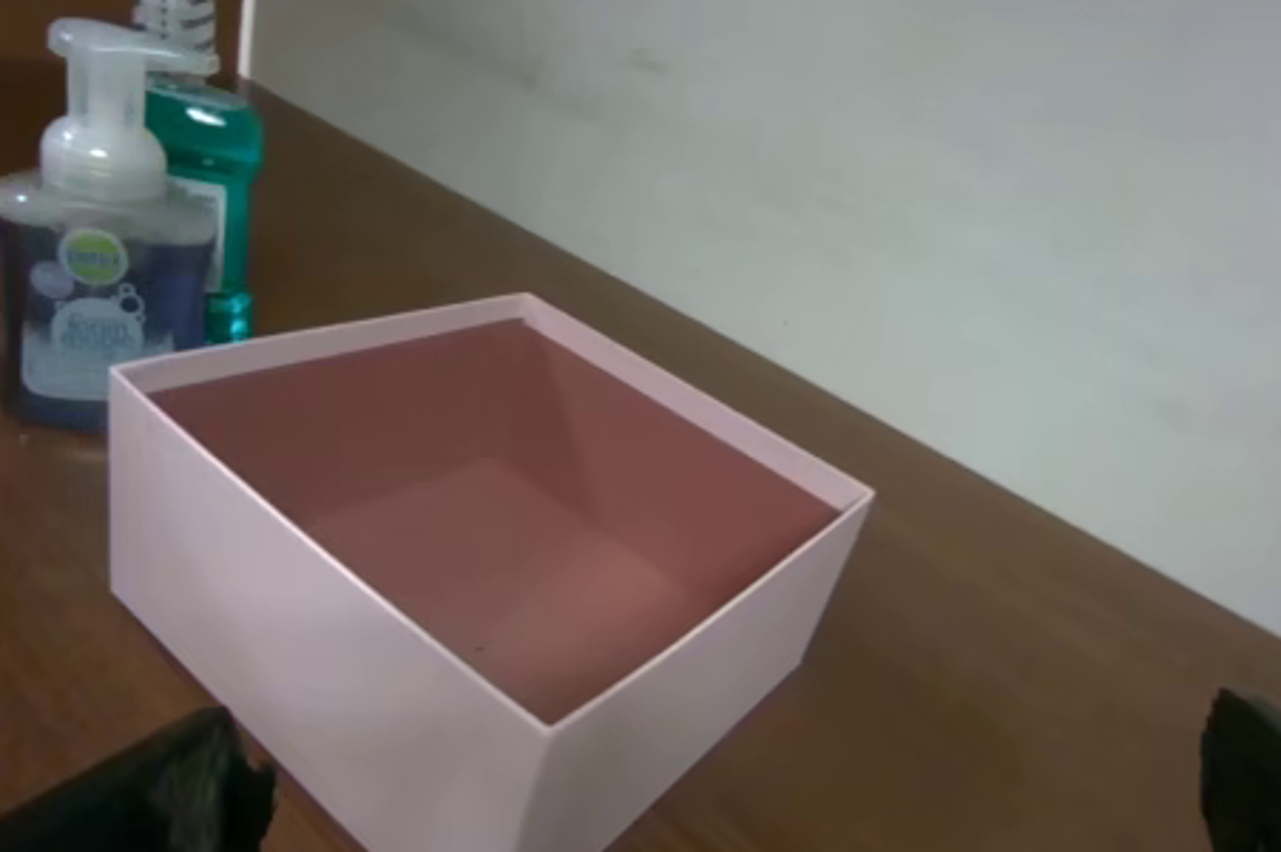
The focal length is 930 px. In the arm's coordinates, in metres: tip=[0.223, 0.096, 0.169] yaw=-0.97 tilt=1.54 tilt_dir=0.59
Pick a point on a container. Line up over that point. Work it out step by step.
Container: at (362, 680)
Where the gripper would land: below the image
Error right in the image ≈ -0.058 m
Error up in the image ≈ 0.117 m
Image right, in the arm's axes = (cos(yaw), sin(yaw)) = (cos(-0.97), sin(-0.97)) = (0.565, -0.825)
Image up, in the arm's axes = (-sin(yaw), cos(yaw)) = (0.825, 0.565)
Move = error right * image right + error up * image up = -0.058 * (0.565, -0.825) + 0.117 * (0.825, 0.565) = (0.064, 0.114) m
New position = tip + move = (0.223, 0.096) + (0.064, 0.114) = (0.287, 0.210) m
Length of the move = sqrt(0.064^2 + 0.114^2) = 0.131 m
Lined up before the move (within 0.02 m)? 0.131 >= 0.02, so no
